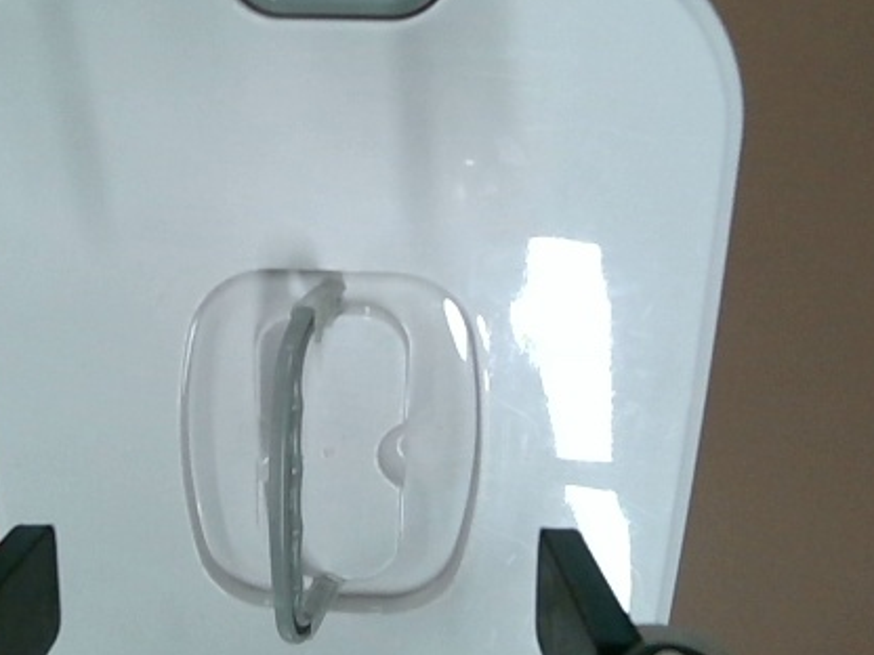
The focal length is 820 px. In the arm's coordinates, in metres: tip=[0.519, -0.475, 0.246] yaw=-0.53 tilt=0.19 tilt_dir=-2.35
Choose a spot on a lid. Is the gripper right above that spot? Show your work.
Lid: pixel (345, 292)
Spot straight below the gripper: (330, 380)
Gap right in the image ~ 0.005 m
Gap up in the image ~ 0.029 m
Image right, in the arm's axes = (cos(yaw), sin(yaw)) = (cos(-0.53), sin(-0.53)) = (0.863, -0.506)
Image up, in the arm's axes = (-sin(yaw), cos(yaw)) = (0.506, 0.863)
Move = gap right * image right + gap up * image up = 0.005 * (0.863, -0.506) + 0.029 * (0.506, 0.863) = (0.019, 0.022) m
Target = tip + move = (0.519, -0.475) + (0.019, 0.022) = (0.538, -0.453) m
Distance to move = sqrt(0.019**2 + 0.022**2) = 0.029 m
Lined up (within 0.02 m)? 0.029 >= 0.02, so no
